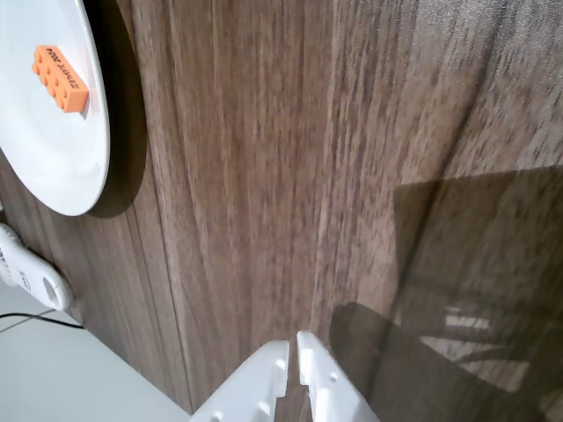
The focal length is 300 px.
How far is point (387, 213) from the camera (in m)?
0.109
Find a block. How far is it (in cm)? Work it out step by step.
Pixel: (63, 83)
Edge pixels: (46, 88), (72, 68)
Size in pixels = sqrt((72 - 46)^2 + (88 - 68)^2) = 33 px
Physical size: about 1.9 cm
Depth = focal length * physical size / size in pixels = 300 * 1.9 / 33 = 17.3 cm
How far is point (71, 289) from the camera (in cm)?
36.3
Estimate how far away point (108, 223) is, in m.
0.243
